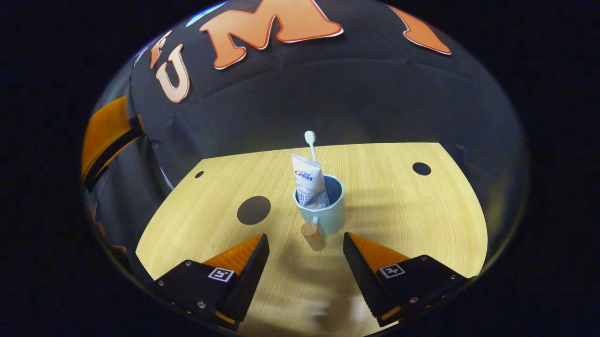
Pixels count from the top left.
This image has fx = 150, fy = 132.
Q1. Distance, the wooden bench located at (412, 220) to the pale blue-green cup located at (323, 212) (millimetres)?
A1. Roughly 184mm.

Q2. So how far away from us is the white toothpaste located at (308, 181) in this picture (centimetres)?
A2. Roughly 17.5cm.

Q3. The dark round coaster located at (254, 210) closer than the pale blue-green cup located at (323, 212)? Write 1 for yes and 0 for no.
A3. 0

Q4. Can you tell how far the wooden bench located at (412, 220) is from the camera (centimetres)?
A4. Roughly 20.9cm.

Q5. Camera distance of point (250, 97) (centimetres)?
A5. Roughly 36.3cm.

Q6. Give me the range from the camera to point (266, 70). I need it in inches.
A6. Roughly 11.3in.

